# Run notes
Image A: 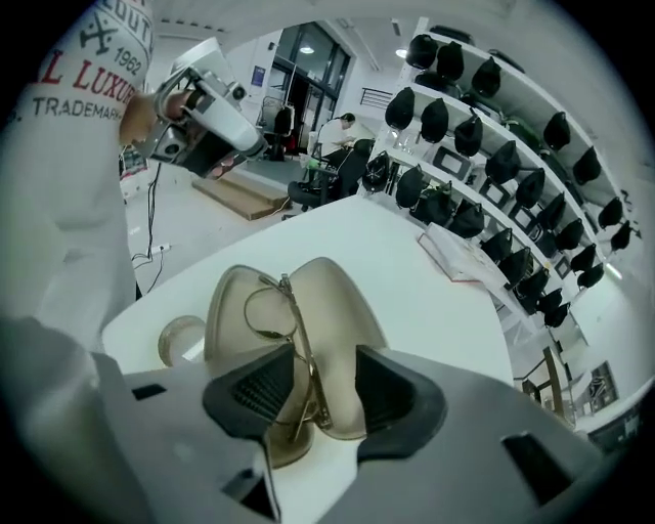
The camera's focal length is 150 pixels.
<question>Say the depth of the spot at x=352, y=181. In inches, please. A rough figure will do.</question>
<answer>51</answer>
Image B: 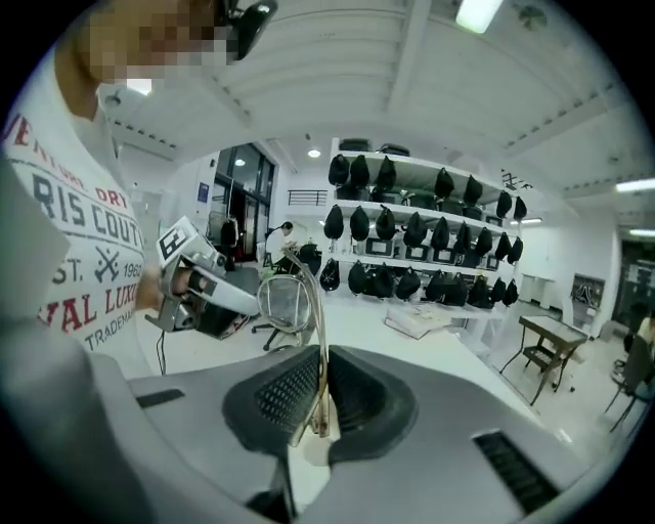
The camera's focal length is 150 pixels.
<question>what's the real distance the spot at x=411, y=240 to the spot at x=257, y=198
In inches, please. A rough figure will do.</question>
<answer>224</answer>
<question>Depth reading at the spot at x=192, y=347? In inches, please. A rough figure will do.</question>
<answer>45</answer>
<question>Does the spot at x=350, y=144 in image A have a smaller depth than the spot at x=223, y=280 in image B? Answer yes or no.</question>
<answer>No.</answer>
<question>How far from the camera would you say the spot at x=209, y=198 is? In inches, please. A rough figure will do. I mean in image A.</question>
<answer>67</answer>
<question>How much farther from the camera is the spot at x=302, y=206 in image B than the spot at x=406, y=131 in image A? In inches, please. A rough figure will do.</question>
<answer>213</answer>
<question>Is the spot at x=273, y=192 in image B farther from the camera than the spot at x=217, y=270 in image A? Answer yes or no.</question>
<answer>Yes.</answer>
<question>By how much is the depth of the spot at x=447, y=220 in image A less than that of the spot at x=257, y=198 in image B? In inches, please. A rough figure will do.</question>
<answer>173</answer>
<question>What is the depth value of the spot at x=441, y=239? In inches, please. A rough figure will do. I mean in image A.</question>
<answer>14</answer>
